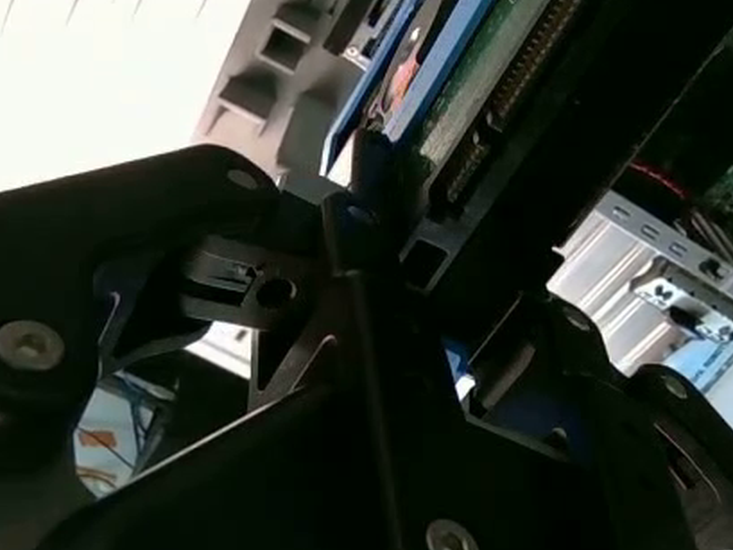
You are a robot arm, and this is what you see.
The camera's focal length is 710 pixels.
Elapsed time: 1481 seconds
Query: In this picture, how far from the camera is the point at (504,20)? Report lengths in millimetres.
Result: That's 131 mm.
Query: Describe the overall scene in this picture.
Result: A dark mechanical gripper with jointed parts fills much of the view. Behind it are what look like electronic components, including a green board and blue strips, along with pale metal pieces. A bright white area fills the upper left corner.
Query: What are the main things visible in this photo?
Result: Black gripper, blue slots, circuit board, metal parts, wires
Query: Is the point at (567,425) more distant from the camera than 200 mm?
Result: no
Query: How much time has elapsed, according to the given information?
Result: The elapsed time is 1481 seconds.
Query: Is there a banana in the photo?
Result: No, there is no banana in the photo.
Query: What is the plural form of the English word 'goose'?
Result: Geese
